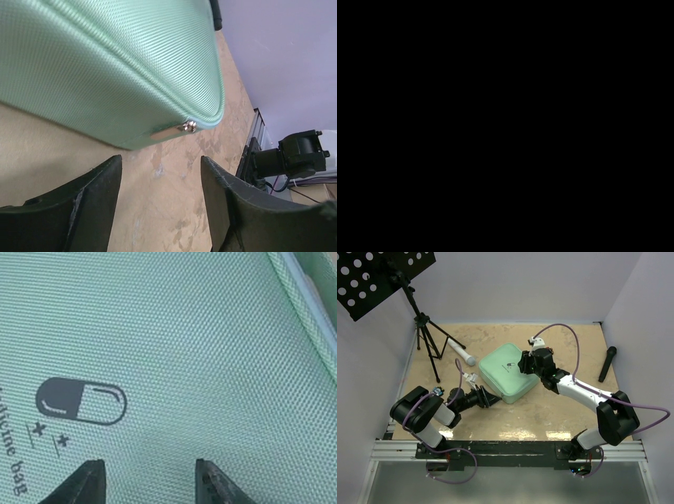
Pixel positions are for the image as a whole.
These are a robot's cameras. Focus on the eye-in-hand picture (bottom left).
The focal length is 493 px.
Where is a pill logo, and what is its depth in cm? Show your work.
Position in the image: (80, 402)
Edges: (78, 420), (84, 381)
Apparent span = sqrt((84 - 78)^2 + (420 - 381)^2) = 39 px
True span ≈ 1.6 cm
Distance from the camera = focal length * true span / apparent span = 493 * 1.6 / 39 = 20.2 cm
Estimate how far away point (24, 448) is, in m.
0.202
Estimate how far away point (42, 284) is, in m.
0.217
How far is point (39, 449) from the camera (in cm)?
20.0
